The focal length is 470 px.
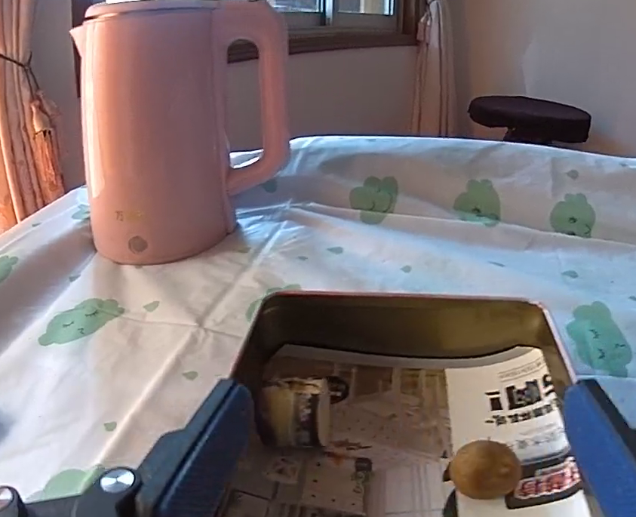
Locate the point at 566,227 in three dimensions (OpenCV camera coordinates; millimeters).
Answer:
(231, -30, 387)

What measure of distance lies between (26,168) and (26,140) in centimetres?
5.4

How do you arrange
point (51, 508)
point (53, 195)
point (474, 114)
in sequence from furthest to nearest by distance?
point (474, 114) → point (53, 195) → point (51, 508)

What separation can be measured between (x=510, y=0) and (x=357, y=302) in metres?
2.552

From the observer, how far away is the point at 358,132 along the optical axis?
197.9 centimetres

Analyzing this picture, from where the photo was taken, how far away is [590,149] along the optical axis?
7.139 feet

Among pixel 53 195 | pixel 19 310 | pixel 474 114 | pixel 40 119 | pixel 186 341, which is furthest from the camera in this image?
pixel 474 114

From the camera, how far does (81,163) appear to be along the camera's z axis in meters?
0.994

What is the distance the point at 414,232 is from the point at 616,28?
2.352m

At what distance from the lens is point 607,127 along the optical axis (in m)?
2.068

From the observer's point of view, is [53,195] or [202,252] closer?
[202,252]

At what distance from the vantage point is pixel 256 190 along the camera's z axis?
0.468 meters

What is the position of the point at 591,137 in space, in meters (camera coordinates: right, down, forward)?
(1.476, -0.683, 2.153)

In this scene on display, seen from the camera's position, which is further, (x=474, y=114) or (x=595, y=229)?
(x=474, y=114)

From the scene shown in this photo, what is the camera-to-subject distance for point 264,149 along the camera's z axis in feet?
1.308

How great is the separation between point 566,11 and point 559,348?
2514 millimetres

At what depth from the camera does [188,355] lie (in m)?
0.271

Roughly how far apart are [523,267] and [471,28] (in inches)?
96.34

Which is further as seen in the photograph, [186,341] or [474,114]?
[474,114]

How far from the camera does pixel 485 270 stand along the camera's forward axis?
1.077ft

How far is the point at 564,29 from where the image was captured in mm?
1992

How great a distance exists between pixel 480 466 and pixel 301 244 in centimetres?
25.8

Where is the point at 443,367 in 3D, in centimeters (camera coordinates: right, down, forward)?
(6.9, 6.1, 24.6)
